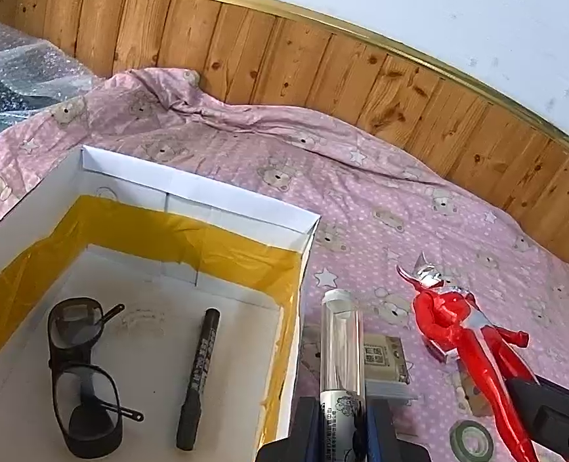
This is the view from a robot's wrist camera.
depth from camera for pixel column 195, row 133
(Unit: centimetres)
Around 61.8 centimetres
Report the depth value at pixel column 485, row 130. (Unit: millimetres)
Around 615 millimetres
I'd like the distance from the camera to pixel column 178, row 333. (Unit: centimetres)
Around 34.4 centimetres
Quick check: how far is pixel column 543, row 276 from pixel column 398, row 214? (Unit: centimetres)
Around 30.3 centimetres
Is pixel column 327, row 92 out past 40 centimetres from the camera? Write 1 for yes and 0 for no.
1
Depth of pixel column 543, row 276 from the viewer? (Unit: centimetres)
Around 61.6 centimetres
